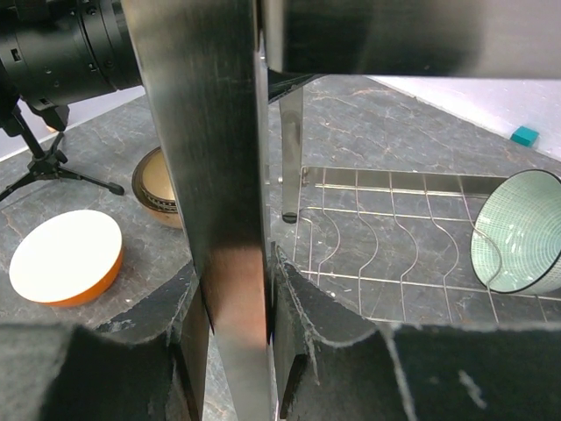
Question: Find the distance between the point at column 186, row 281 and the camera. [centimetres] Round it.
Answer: 10 centimetres

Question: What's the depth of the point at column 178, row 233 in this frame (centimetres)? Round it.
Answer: 46 centimetres

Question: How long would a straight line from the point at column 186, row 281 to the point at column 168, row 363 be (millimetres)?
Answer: 44 millimetres

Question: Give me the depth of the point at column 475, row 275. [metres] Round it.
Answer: 0.42 metres

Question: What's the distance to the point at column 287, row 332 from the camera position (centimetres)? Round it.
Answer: 8 centimetres

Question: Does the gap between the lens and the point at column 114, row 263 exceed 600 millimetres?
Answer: no

